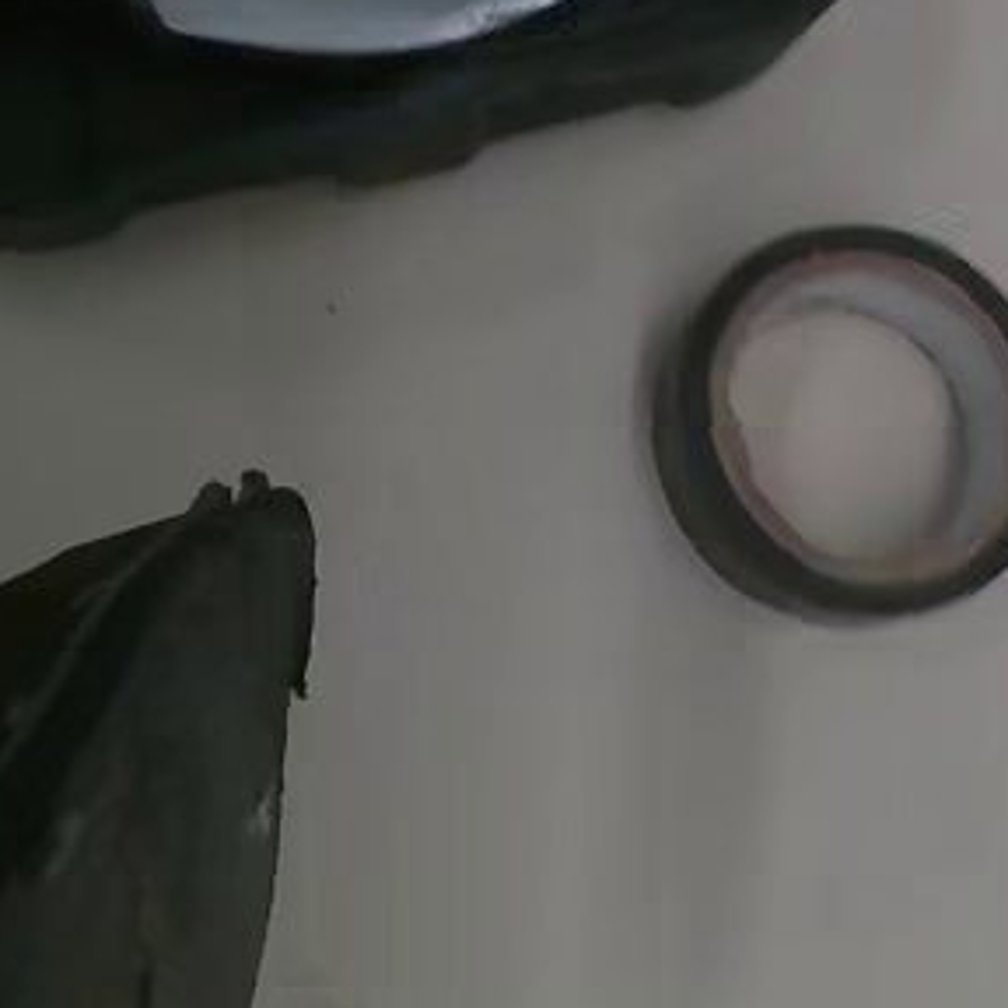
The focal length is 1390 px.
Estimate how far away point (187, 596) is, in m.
0.077
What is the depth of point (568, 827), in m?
0.177
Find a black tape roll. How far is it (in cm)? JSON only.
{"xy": [880, 274], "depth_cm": 20.2}
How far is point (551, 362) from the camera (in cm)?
19.3
